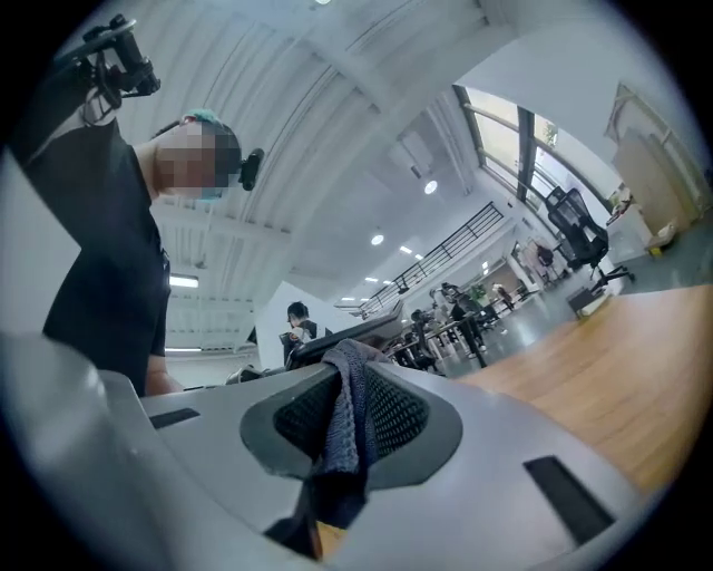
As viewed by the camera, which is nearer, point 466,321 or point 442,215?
point 466,321

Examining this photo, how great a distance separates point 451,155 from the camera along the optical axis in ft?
12.719

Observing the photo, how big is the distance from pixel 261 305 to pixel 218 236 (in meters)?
1.527

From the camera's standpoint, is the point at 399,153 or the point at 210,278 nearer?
the point at 210,278

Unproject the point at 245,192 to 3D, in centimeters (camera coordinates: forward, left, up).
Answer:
(149.8, 118.0, 95.5)

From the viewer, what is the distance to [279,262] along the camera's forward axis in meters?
2.330

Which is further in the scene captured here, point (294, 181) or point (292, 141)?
point (294, 181)

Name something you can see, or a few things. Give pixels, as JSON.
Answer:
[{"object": "cloth", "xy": [342, 425]}]

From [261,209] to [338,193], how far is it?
3.042 ft

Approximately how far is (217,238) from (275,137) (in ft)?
4.724

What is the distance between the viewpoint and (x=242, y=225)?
1726 mm

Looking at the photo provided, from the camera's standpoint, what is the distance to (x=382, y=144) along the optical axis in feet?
4.558

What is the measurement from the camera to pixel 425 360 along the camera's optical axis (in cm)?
225.6

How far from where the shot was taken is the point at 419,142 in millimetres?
3727

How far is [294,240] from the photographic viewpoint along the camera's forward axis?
205.1cm

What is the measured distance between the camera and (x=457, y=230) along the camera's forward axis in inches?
223.65

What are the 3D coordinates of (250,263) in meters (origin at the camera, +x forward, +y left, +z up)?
(2.401, 1.665, 0.278)

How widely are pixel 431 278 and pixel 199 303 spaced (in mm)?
6730
